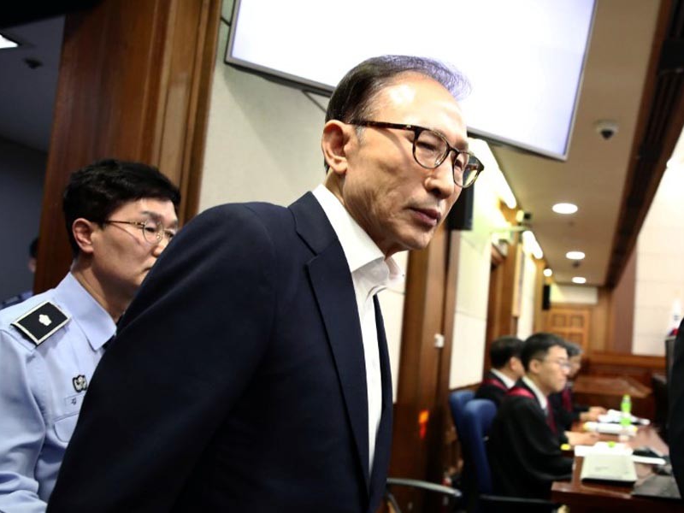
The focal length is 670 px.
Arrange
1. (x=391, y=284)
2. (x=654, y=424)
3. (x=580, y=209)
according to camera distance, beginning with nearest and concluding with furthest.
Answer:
(x=391, y=284) → (x=654, y=424) → (x=580, y=209)

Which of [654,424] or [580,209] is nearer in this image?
[654,424]

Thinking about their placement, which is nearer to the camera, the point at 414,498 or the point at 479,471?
the point at 479,471

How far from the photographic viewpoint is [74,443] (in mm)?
705

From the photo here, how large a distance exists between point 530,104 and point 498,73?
6.4 inches

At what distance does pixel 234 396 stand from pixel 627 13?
305 centimetres

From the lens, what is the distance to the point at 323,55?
192 centimetres

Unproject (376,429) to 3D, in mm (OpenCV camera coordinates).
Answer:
(48, 240, 925)

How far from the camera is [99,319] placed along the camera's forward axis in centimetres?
131

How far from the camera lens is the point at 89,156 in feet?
5.62

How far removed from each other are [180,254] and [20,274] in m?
4.84

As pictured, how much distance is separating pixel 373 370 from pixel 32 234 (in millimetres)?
4793

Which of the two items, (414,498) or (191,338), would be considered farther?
(414,498)

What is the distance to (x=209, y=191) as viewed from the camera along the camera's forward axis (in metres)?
1.89

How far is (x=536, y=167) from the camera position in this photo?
5896 millimetres

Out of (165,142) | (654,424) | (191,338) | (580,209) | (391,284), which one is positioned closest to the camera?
(191,338)

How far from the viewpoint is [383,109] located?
3.03 ft

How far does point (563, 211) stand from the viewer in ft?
25.2

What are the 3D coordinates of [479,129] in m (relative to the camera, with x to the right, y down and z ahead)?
(0.46, -0.42, 2.21)

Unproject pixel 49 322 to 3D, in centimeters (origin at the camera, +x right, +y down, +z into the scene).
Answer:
(-52, 12, 120)

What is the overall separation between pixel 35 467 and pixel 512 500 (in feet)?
7.85

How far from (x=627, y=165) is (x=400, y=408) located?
122 inches

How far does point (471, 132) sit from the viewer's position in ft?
7.12
